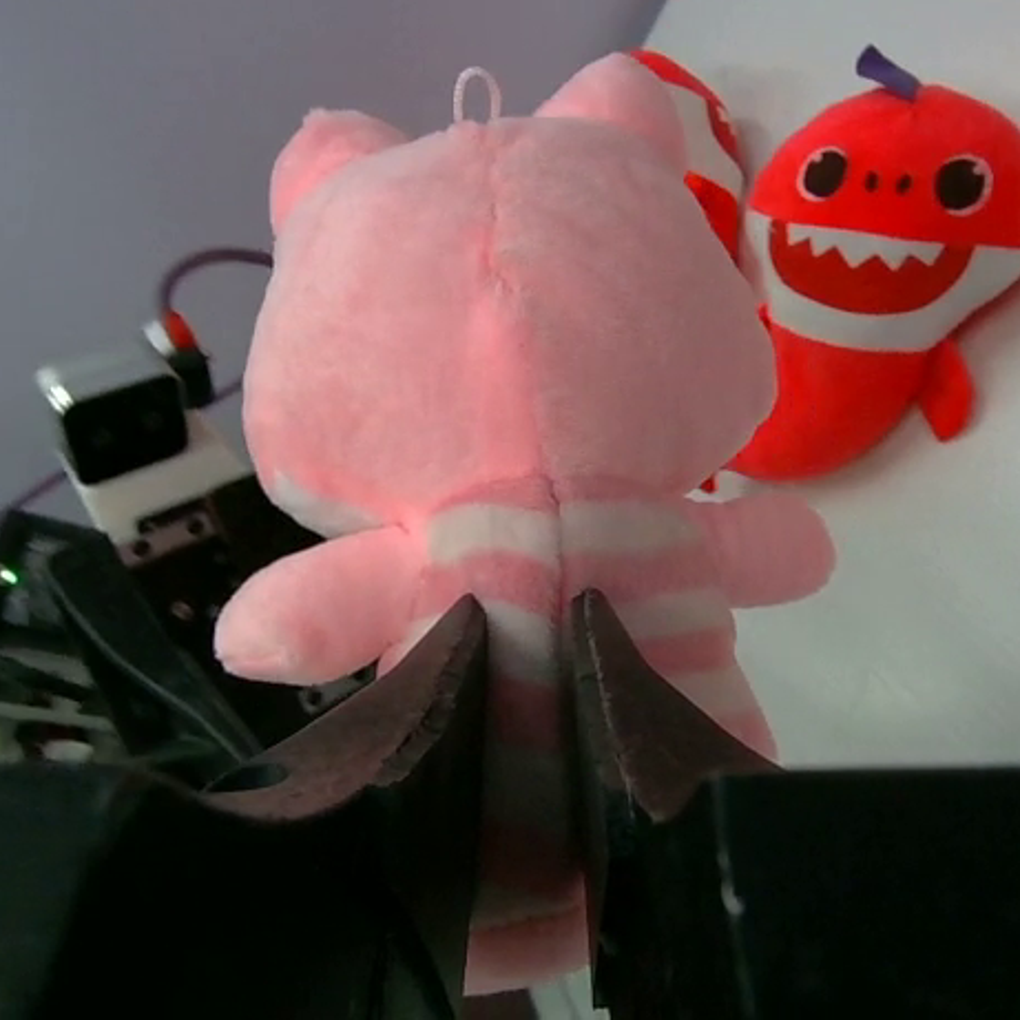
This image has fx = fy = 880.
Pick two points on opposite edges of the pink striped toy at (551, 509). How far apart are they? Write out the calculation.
Actual size ≈ 10.2 cm
Edges: (226, 608), (730, 455)
Size in the image = √((730 - 226)² + (608 - 455)²) = 527 px
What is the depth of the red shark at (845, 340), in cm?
38.9
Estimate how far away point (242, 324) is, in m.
0.797
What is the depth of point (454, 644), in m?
0.114
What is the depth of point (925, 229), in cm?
35.5
